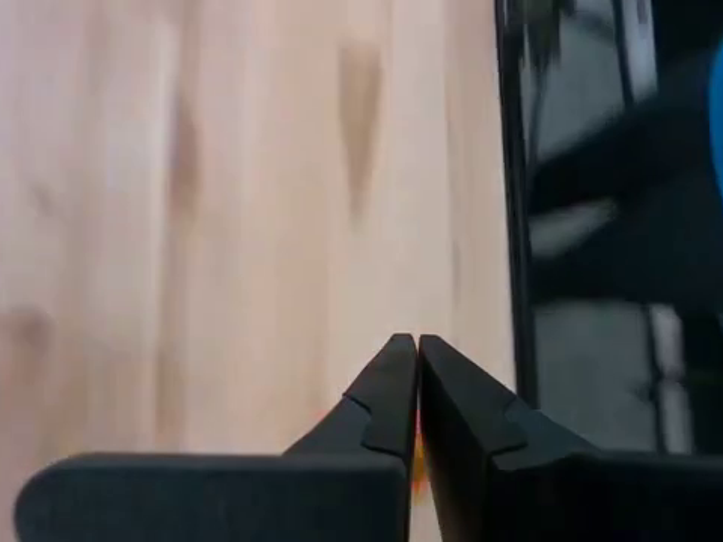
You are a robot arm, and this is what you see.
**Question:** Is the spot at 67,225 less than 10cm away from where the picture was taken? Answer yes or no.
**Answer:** No

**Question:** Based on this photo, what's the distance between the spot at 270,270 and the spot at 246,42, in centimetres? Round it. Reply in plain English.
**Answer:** Measured in 3D, the distance from the spot at 270,270 to the spot at 246,42 is 13cm.

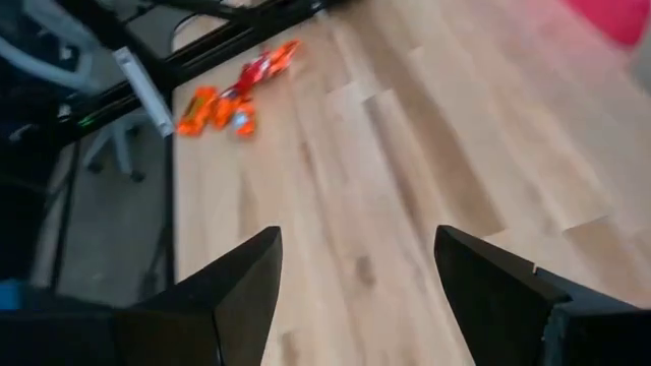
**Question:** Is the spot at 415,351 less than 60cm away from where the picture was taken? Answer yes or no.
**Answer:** Yes

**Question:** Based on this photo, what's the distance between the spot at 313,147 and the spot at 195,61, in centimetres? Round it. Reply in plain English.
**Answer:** Measured in 3D, the distance from the spot at 313,147 to the spot at 195,61 is 33cm.

